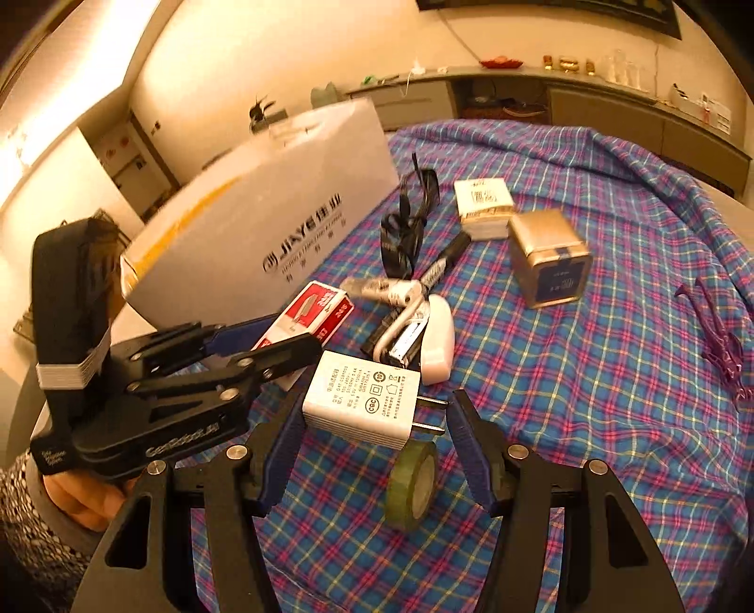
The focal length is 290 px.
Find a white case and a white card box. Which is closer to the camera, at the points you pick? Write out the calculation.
White case: pixel (435, 340), depth ≈ 16.9 cm
White card box: pixel (482, 207), depth ≈ 22.5 cm
Depths: 16.9 < 22.5
Closer to the camera: white case
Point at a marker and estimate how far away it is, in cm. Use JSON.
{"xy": [443, 260], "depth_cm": 22.1}
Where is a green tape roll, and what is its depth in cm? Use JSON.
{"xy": [412, 485], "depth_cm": 10.7}
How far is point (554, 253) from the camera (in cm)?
14.9
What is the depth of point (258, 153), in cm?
37.3
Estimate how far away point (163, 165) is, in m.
3.338
